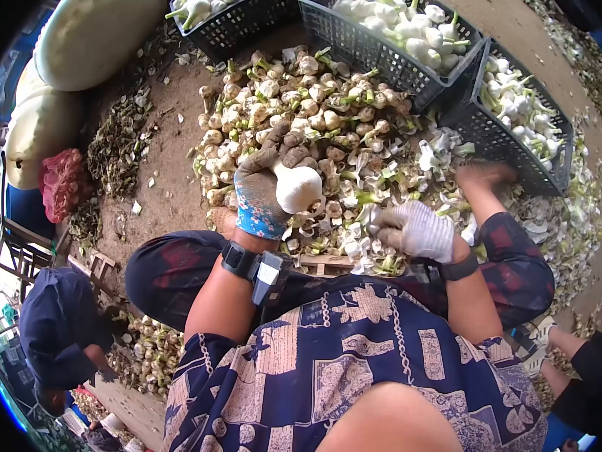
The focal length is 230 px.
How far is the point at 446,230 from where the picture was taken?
0.864 ft

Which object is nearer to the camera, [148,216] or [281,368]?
[281,368]

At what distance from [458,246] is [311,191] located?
211 millimetres

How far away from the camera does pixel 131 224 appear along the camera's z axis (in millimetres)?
768

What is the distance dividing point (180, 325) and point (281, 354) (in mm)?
190

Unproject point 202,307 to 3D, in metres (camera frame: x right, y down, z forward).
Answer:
(-0.133, 0.108, 0.278)

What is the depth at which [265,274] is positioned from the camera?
26.7cm

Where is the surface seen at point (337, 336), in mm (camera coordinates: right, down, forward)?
(39, 122, 232)

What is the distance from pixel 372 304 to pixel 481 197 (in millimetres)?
480

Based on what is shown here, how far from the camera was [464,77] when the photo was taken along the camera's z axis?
0.44 m

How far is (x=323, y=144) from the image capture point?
1.929ft

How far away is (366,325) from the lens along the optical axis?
9.70 inches

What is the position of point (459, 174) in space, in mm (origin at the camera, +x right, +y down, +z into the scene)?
(456, -151, 545)

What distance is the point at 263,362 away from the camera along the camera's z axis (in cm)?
20.6

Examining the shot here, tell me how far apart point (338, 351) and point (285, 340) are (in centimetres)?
5.7

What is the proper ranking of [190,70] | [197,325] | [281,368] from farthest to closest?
[190,70], [197,325], [281,368]

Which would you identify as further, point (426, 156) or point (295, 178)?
point (426, 156)

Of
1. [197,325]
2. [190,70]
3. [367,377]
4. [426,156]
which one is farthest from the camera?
[190,70]

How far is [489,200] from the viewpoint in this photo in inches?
18.18

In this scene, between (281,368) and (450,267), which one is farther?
(450,267)

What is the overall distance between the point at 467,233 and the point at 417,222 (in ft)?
1.40

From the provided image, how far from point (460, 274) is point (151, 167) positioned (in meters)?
0.95

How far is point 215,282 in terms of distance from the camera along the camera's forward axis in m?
0.28
